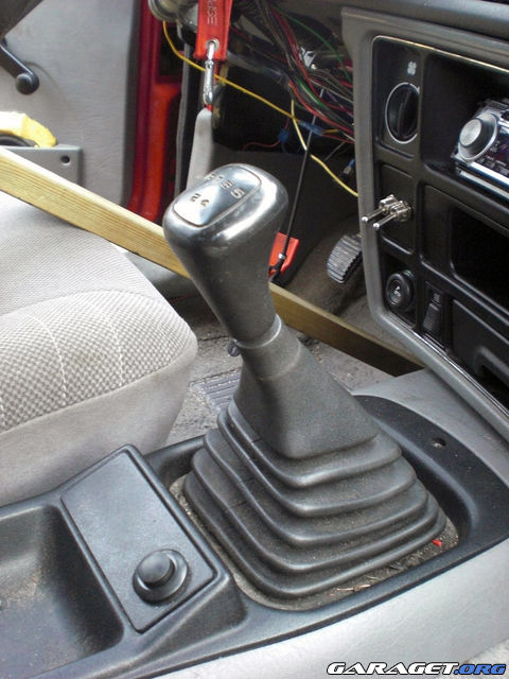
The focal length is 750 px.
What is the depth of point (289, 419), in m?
0.402
